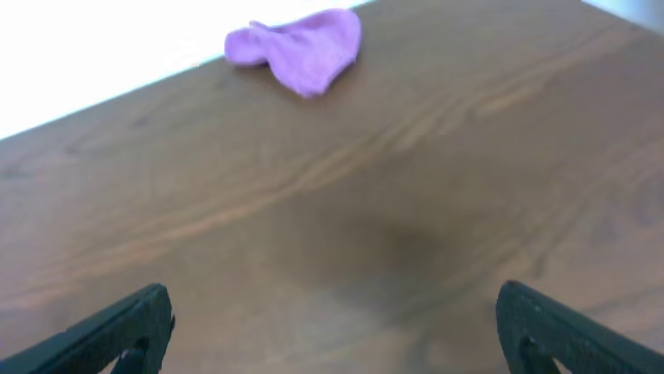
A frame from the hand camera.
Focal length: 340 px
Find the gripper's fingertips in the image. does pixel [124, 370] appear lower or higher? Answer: lower
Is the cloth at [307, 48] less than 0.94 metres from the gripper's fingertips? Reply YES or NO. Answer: YES
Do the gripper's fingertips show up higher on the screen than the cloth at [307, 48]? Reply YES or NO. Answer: NO
